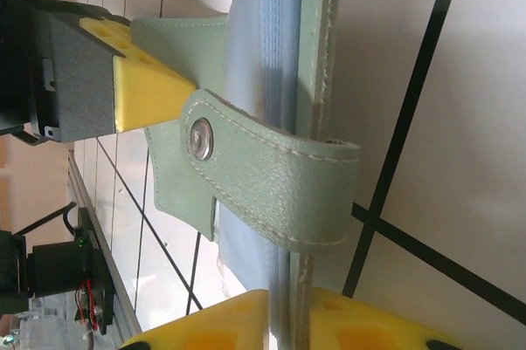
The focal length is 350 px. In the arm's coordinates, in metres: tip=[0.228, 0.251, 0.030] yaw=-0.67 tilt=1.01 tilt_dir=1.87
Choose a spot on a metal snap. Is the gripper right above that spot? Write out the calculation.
Metal snap: pixel (201, 133)
Where the gripper would land: (340, 292)
Error right in the image ~ 0.002 m
Error up in the image ~ 0.045 m
Image right, in the arm's axes = (cos(yaw), sin(yaw)) = (cos(-0.67), sin(-0.67)) = (0.784, -0.621)
Image up, in the arm's axes = (-sin(yaw), cos(yaw)) = (0.621, 0.784)
Move = error right * image right + error up * image up = 0.002 * (0.784, -0.621) + 0.045 * (0.621, 0.784) = (0.030, 0.034) m
Target = tip + move = (0.228, 0.251) + (0.030, 0.034) = (0.258, 0.285) m
Length of the move = sqrt(0.030**2 + 0.034**2) = 0.045 m
Lined up (within 0.02 m)? 0.045 >= 0.02, so no
